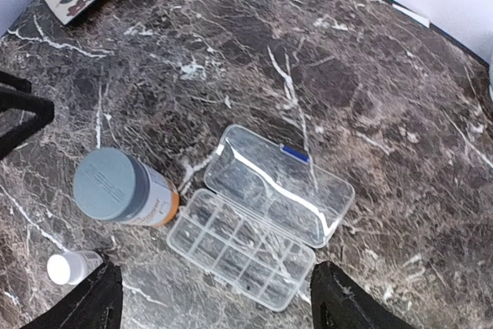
(1) If the robot collected items in top-down order as shown in the photo, which of the white bottle at (x=68, y=268) or the lid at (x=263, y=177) would be collected later?
Solution: the white bottle
(2) The gripper is over the lid and must go to the white bottle at (x=68, y=268). Which way across the image should it move, left or right?
Solution: left
(3) Would a rightward sideways sweep of the gripper, in the camera's view, be the direction that could clip the lid?
Solution: yes
(4) If you pull the white bottle at (x=68, y=268) toward the centre of the photo, on which side of it are you, left or right?
Solution: right
(5) If objects were handed over in order from the top of the image to the bottom, which of the lid or the white bottle at (x=68, y=268) would be handed over first?
Solution: the lid
